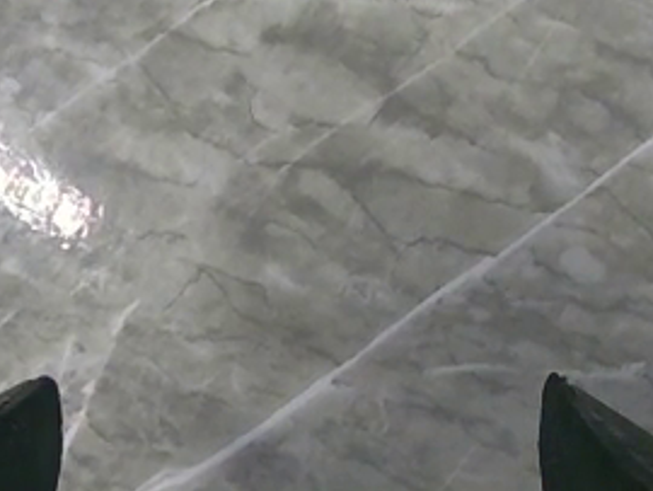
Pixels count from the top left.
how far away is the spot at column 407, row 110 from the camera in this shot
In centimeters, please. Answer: approximately 19.4cm
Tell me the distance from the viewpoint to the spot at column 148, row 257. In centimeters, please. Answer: approximately 20.0cm
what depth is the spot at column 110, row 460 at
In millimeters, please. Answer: approximately 208mm
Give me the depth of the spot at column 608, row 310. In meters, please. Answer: approximately 0.201m
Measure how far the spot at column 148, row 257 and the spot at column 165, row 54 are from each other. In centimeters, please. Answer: approximately 4.2cm
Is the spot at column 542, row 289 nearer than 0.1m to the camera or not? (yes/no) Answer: no
